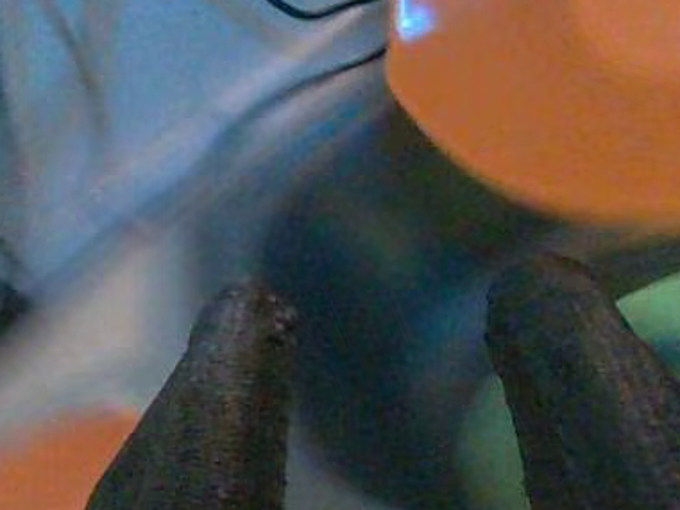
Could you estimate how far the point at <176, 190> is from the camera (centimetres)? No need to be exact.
53 cm
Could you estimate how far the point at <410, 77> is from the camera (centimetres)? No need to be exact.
28 cm
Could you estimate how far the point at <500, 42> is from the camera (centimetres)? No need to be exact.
28 cm
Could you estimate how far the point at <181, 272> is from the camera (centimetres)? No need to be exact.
42 cm
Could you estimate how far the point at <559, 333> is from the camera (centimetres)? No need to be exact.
8 cm
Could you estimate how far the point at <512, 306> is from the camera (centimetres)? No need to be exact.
9 cm
